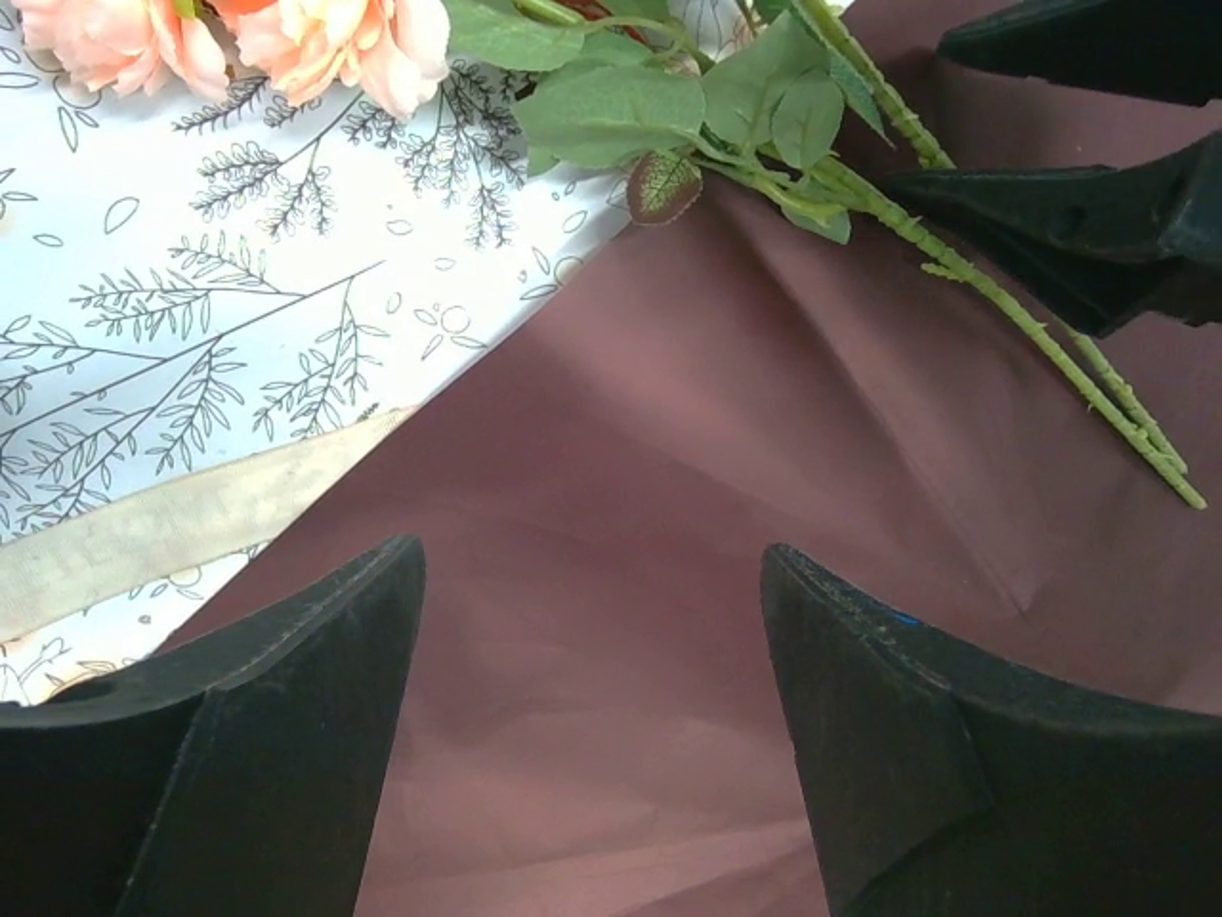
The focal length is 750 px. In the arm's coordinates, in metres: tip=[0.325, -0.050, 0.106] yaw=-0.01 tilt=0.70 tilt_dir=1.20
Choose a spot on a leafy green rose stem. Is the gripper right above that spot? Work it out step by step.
Leafy green rose stem: at (923, 148)
Spot straight below the gripper: (513, 464)
Gap right in the image ≈ 0.123 m
Gap up in the image ≈ 0.095 m
Image right, in the arm's axes = (cos(yaw), sin(yaw)) = (cos(-0.01), sin(-0.01)) = (1.000, -0.010)
Image up, in the arm's axes = (-sin(yaw), cos(yaw)) = (0.010, 1.000)
Move = gap right * image right + gap up * image up = 0.123 * (1.000, -0.010) + 0.095 * (0.010, 1.000) = (0.124, 0.094) m
Goal = tip + move = (0.325, -0.050) + (0.124, 0.094) = (0.449, 0.044) m
Distance to move = sqrt(0.124^2 + 0.094^2) = 0.156 m
Lined up (within 0.02 m)? 0.156 >= 0.02, so no
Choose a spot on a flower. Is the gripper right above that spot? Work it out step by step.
Flower: at (384, 46)
Spot straight below the gripper: (513, 464)
Gap right in the image ≈ -0.034 m
Gap up in the image ≈ 0.098 m
Image right, in the arm's axes = (cos(yaw), sin(yaw)) = (cos(-0.01), sin(-0.01)) = (1.000, -0.010)
Image up, in the arm's axes = (-sin(yaw), cos(yaw)) = (0.010, 1.000)
Move = gap right * image right + gap up * image up = -0.034 * (1.000, -0.010) + 0.098 * (0.010, 1.000) = (-0.033, 0.098) m
Goal = tip + move = (0.325, -0.050) + (-0.033, 0.098) = (0.292, 0.048) m
Distance to move = sqrt((-0.033)^2 + 0.098^2) = 0.103 m
Lined up (within 0.02 m)? 0.103 >= 0.02, so no
